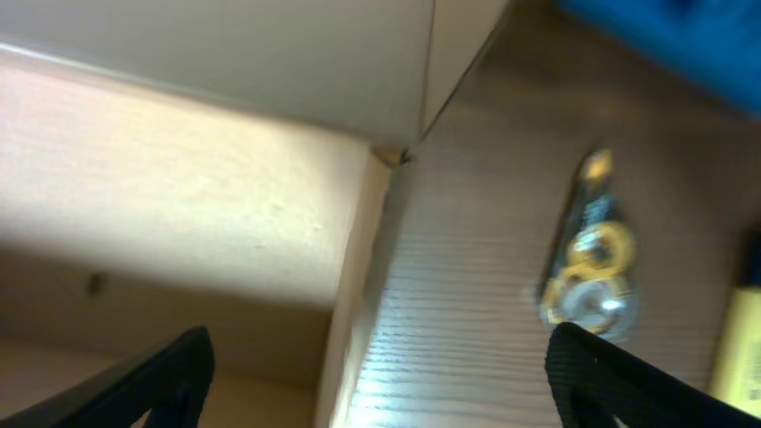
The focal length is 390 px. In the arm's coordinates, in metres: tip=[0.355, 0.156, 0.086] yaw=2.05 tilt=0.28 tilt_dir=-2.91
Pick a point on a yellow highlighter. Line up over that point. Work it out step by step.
Yellow highlighter: pixel (735, 382)
Going straight down, the gripper lands at: (363, 250)
Error right in the picture ≈ 0.203 m
Error up in the picture ≈ -0.075 m
Picture right, in the arm's axes = (cos(yaw), sin(yaw)) = (cos(2.05), sin(2.05)) = (-0.461, 0.887)
Picture up, in the arm's axes = (-sin(yaw), cos(yaw)) = (-0.887, -0.461)
Move = error right × picture right + error up × picture up = 0.203 × (-0.461, 0.887) + (-0.075) × (-0.887, -0.461) = (-0.027, 0.215) m
Target = tip + move = (0.355, 0.156) + (-0.027, 0.215) = (0.328, 0.371) m
Distance to move = √((-0.027)² + 0.215²) = 0.217 m
Already lined up (within 0.02 m)? 0.217 ≥ 0.02, so no
